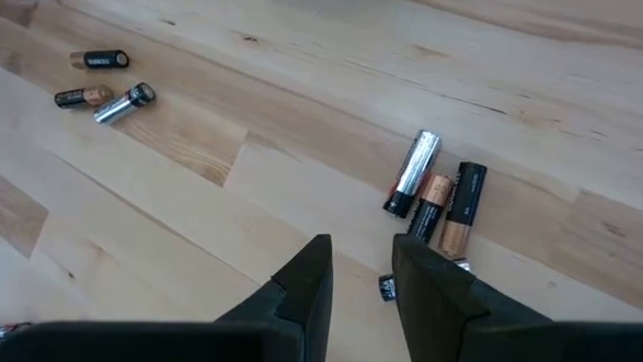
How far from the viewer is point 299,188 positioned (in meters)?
0.23

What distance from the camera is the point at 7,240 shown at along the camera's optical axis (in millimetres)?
314

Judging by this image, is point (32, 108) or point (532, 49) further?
point (32, 108)

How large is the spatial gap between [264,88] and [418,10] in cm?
10.9

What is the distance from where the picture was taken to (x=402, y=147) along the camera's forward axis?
0.21 meters

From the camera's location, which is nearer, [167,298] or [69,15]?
[167,298]

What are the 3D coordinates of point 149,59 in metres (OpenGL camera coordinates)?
(-0.135, 0.095, -0.283)

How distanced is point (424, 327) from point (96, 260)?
0.28 metres

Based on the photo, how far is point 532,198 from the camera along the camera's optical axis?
184 mm

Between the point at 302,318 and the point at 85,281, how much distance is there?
11.36 inches

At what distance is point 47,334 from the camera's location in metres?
0.04

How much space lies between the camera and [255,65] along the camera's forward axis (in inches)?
9.84

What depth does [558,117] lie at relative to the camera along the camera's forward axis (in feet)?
0.61

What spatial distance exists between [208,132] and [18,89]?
0.717 feet

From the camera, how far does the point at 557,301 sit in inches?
6.87

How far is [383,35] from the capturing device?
22.2 centimetres

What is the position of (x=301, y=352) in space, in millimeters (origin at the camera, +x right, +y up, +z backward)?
(-3, -29, -59)

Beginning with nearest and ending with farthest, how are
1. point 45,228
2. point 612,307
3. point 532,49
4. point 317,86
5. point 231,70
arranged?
point 612,307 < point 532,49 < point 317,86 < point 231,70 < point 45,228

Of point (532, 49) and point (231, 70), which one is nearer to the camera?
point (532, 49)

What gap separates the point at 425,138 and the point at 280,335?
0.17 metres

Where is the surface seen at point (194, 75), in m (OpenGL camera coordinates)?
(-0.094, 0.078, -0.266)

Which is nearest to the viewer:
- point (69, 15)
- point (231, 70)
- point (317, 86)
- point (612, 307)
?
point (612, 307)

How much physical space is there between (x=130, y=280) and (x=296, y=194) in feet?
0.48
